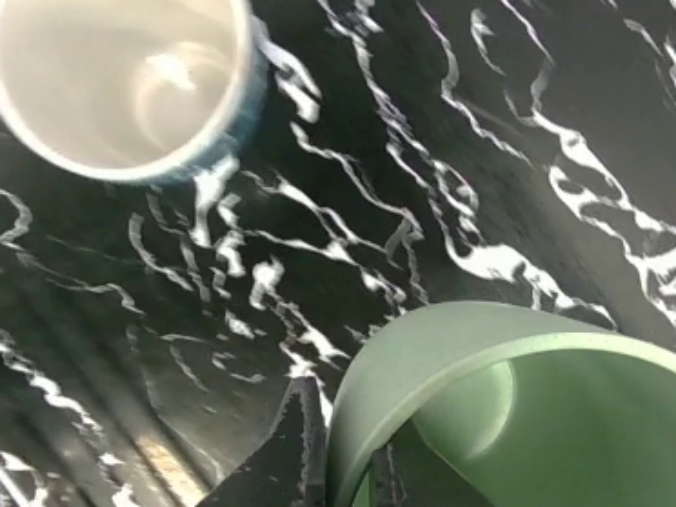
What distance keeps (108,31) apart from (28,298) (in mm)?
128

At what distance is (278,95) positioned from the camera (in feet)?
1.060

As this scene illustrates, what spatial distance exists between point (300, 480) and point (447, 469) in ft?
0.067

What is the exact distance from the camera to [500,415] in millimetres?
204

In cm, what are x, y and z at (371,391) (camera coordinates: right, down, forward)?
(0.6, 2.5, 12.9)

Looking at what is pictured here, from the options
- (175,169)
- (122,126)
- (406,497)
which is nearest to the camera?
(406,497)

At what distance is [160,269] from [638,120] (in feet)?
0.739

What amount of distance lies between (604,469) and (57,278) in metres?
0.255

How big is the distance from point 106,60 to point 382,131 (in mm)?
118

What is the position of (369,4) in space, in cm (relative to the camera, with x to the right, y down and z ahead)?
(1.4, -10.9, 32.1)

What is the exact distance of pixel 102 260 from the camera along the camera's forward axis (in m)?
0.327

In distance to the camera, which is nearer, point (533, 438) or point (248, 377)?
point (533, 438)

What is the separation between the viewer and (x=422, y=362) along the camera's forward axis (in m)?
0.121

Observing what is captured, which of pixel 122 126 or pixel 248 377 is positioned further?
pixel 248 377

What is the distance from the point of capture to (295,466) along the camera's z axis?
97 millimetres

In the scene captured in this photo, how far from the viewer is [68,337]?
1.078 ft

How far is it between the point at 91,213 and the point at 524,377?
215 mm

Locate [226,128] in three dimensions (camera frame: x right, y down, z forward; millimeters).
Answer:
(-35, -39, 231)

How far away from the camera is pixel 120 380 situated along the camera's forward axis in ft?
1.077

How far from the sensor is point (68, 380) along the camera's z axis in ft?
1.079

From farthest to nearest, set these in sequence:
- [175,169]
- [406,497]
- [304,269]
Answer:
[304,269], [175,169], [406,497]

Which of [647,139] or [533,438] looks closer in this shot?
[533,438]

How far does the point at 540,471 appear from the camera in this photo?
7.21 inches
